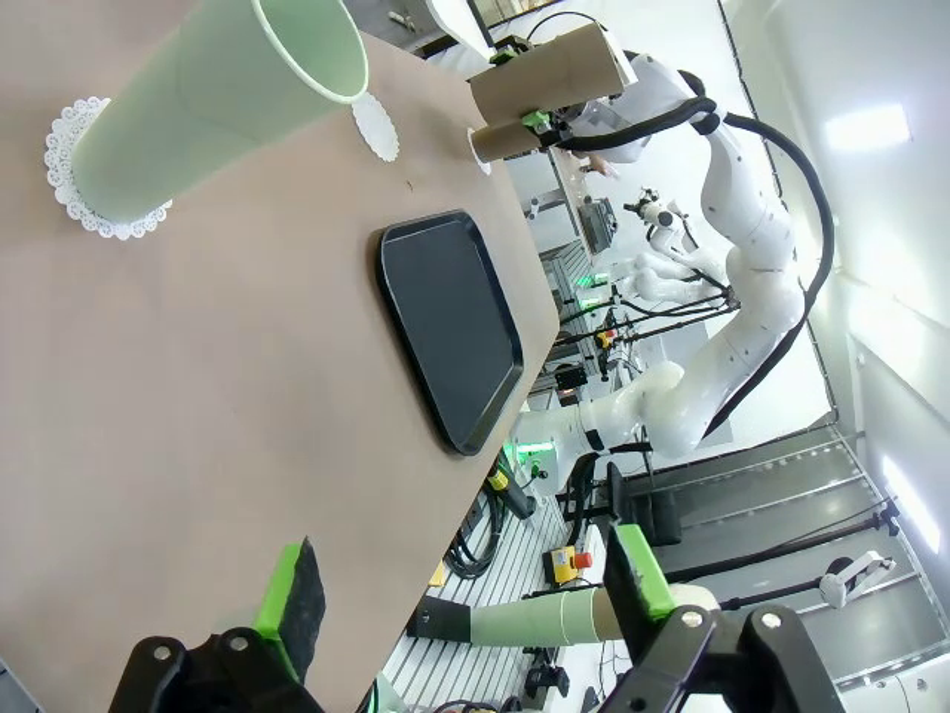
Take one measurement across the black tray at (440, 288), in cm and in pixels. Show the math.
Physical size ~ 28.4 cm
Edges: (416, 221), (493, 426)
Apparent size = sqrt((493 - 416)**2 + (426 - 221)**2) = 219 px
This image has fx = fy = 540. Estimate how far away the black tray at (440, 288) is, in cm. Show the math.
Depth = focal length * physical size / apparent size = 540 * 28.4 / 219 = 70.0 cm
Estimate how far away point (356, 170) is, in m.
0.576
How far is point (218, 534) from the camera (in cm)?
26.9
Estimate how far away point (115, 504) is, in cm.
21.4
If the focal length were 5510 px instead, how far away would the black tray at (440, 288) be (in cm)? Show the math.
Depth = focal length * physical size / apparent size = 5510 * 28.4 / 219 = 714.5 cm
